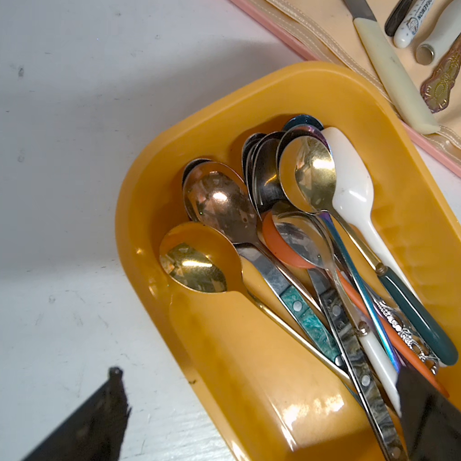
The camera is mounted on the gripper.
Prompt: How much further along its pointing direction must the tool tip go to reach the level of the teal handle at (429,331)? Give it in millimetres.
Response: 95 millimetres

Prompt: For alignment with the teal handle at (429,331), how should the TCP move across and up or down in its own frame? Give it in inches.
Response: right: 5 inches / down: 3 inches

